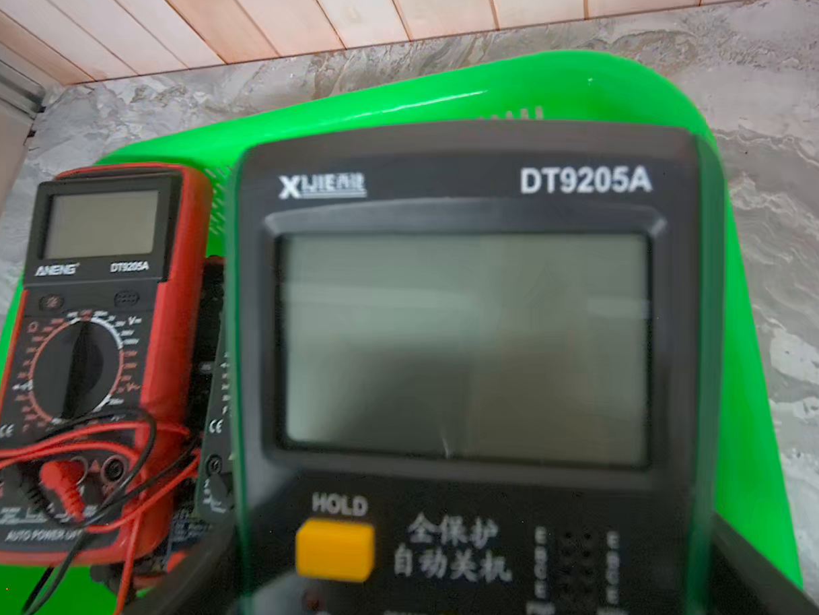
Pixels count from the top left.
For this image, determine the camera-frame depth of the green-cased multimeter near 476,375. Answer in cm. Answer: 7.7 cm.
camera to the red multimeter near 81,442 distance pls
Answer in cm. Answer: 20.5 cm.
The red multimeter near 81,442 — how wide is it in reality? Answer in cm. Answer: 9.0 cm.
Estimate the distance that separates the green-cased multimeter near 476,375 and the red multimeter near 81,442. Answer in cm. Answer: 22.6 cm.
